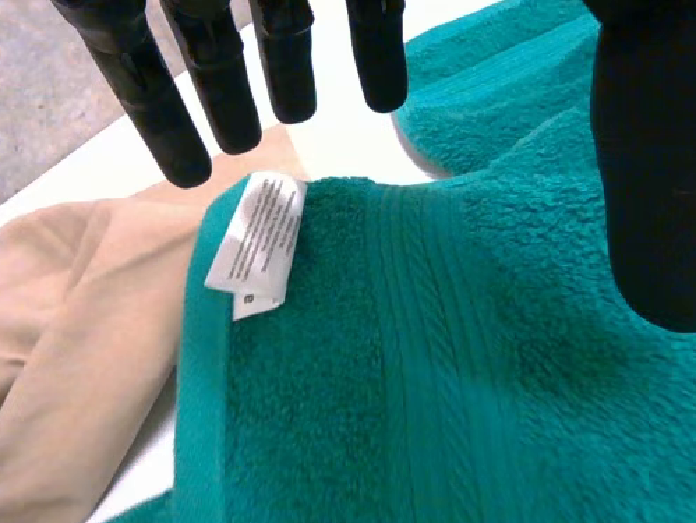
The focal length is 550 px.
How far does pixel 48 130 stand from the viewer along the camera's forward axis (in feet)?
1.841

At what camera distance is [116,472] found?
202mm

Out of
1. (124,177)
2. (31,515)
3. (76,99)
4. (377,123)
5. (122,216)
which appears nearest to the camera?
(31,515)

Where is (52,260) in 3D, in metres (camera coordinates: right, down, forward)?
(-0.163, -0.001, 0.312)

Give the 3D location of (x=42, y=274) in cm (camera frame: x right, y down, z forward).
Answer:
(-16.7, 0.7, 30.9)

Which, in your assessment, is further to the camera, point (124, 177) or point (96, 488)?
point (124, 177)

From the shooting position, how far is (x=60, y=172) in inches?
21.51

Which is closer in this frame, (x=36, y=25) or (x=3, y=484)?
(x=3, y=484)

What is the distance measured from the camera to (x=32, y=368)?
0.219 m

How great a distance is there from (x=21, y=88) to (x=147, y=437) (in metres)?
0.467

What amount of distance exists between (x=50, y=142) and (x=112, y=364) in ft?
1.469

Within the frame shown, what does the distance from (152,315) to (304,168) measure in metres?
0.130

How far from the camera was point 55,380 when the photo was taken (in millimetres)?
213

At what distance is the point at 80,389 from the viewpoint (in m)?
0.207

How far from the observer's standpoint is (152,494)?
0.189m

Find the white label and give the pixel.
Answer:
(257, 244)

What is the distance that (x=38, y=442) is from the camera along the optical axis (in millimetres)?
207

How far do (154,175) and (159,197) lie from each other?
0.120 meters
